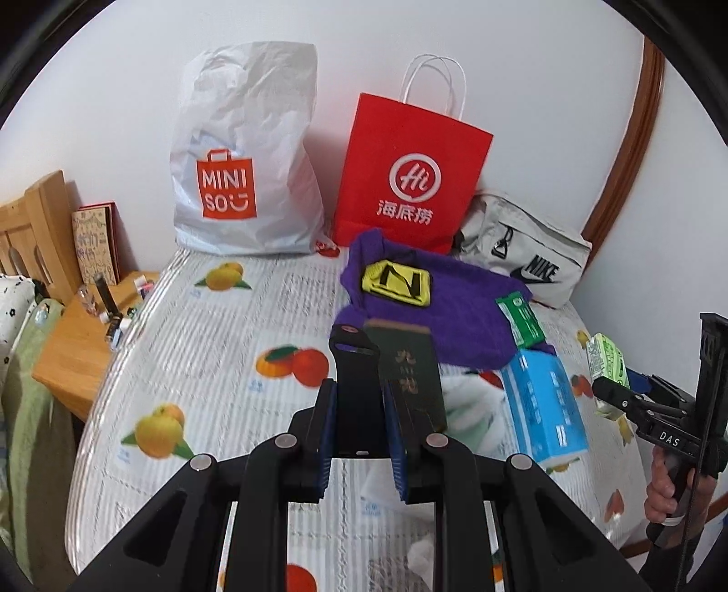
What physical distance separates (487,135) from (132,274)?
0.869 m

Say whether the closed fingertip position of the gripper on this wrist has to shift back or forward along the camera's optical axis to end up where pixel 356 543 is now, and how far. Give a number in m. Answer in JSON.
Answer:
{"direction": "forward", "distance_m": 0.061}

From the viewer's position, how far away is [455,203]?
44.1cm

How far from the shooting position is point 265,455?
0.069m

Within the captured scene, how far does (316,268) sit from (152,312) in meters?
0.262

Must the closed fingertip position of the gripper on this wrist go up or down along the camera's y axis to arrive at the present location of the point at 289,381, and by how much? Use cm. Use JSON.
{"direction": "down", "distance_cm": 3.7}

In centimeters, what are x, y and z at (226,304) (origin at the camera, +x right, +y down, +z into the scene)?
(-18.0, -1.6, 34.9)

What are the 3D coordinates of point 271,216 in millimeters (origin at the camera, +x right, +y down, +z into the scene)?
(-122, -138, 356)

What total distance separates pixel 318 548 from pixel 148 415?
214 millimetres

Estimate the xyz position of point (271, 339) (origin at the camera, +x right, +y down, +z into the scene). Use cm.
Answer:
(-10.7, 2.8, 32.9)

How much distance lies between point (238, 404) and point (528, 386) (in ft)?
1.129

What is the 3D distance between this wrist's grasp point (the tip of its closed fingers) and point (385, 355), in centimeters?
14.3

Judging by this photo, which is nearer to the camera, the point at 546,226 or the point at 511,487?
the point at 511,487

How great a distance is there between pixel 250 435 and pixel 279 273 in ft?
0.816

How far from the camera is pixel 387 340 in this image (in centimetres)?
28.4

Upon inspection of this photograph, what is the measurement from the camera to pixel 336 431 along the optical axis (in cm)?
10.2

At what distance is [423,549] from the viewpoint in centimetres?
19.2

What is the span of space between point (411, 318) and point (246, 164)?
305mm

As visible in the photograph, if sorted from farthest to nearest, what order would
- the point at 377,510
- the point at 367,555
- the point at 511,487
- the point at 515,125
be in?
the point at 515,125, the point at 377,510, the point at 367,555, the point at 511,487

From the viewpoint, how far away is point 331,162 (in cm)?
48.3

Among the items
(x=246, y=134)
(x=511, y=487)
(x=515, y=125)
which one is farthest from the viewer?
(x=515, y=125)

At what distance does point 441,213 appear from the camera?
45.5 cm

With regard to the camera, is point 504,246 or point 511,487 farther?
point 504,246

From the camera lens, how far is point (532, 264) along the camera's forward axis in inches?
18.82

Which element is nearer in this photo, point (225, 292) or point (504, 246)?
point (225, 292)

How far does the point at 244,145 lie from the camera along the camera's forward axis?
0.888 feet

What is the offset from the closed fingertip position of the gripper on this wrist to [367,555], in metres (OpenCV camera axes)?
(0.008, 0.180, 0.053)
